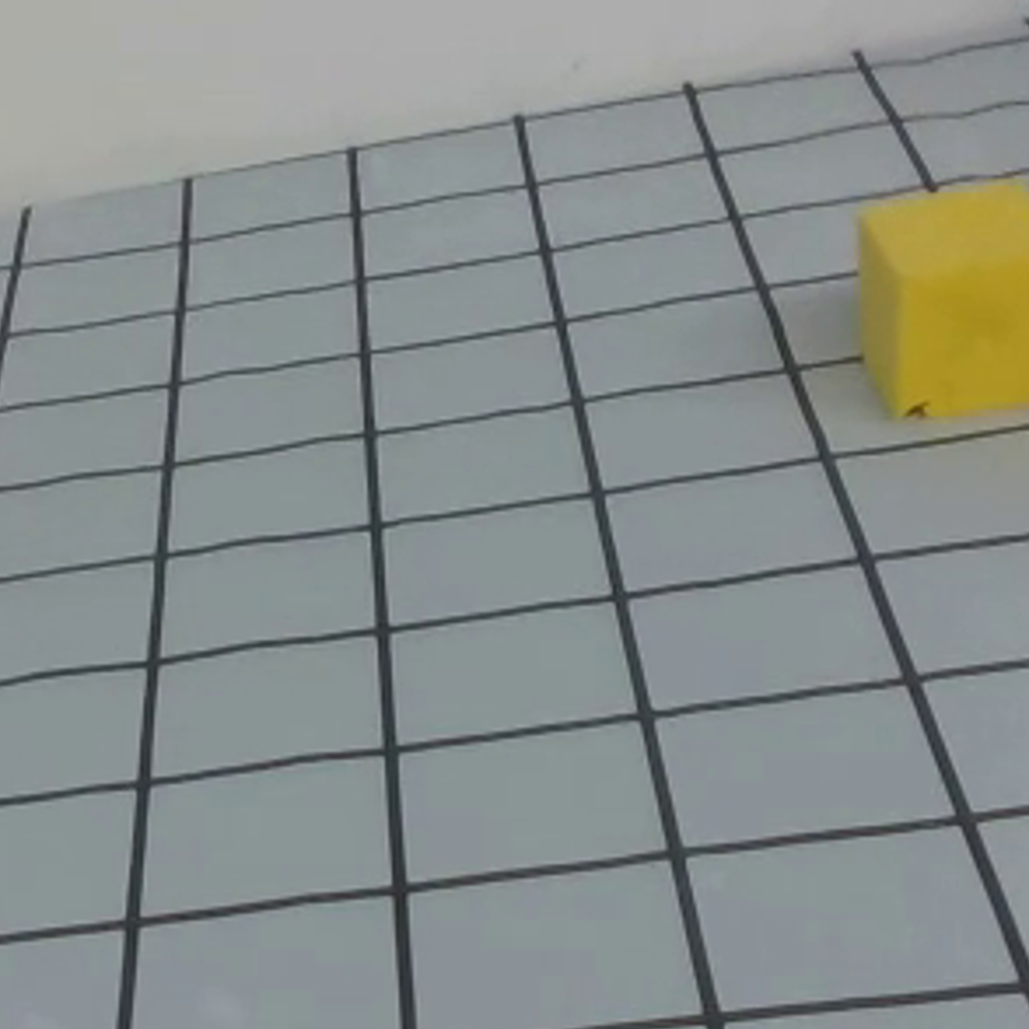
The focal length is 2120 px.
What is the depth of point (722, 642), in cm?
40.8
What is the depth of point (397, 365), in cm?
51.3
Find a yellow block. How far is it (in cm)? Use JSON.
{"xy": [964, 267], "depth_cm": 43.3}
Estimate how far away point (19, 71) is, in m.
0.598
